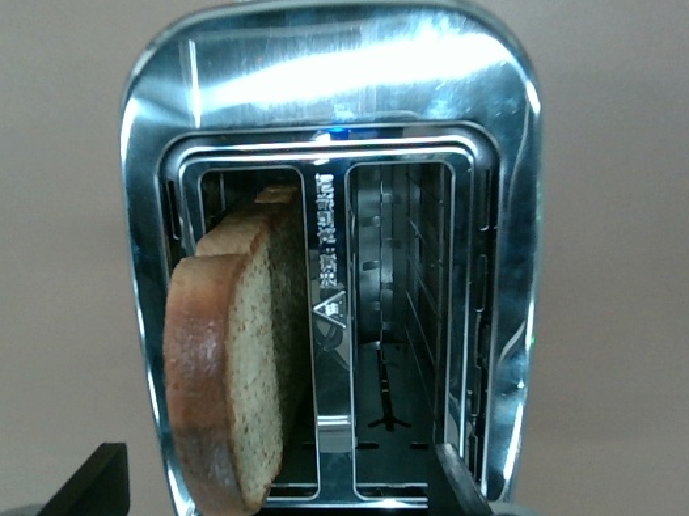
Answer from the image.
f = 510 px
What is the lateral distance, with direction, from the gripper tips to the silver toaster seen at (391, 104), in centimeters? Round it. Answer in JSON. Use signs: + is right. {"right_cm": 4}
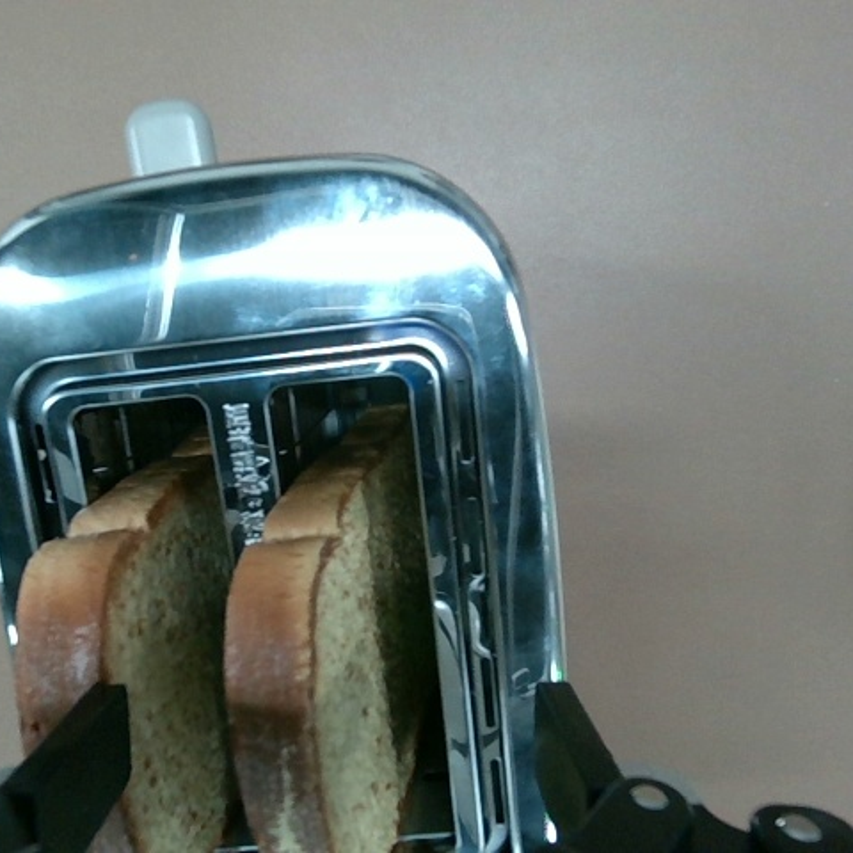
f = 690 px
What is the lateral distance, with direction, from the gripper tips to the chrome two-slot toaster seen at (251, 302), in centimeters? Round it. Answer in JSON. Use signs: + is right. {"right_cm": -2}
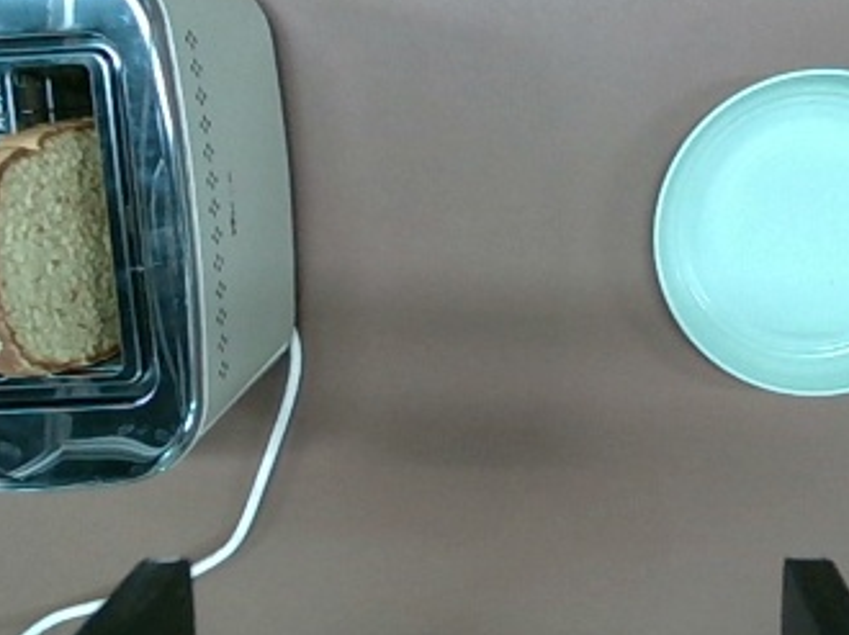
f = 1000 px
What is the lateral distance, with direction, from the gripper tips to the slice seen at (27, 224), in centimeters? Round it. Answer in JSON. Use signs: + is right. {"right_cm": -21}
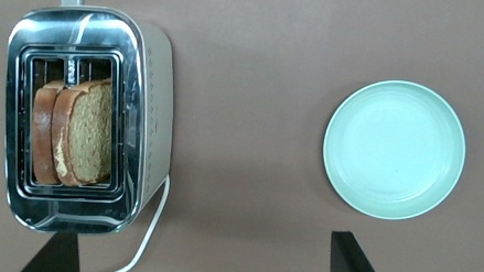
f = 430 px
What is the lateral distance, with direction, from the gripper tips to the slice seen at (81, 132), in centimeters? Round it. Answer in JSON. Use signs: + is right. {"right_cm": -14}
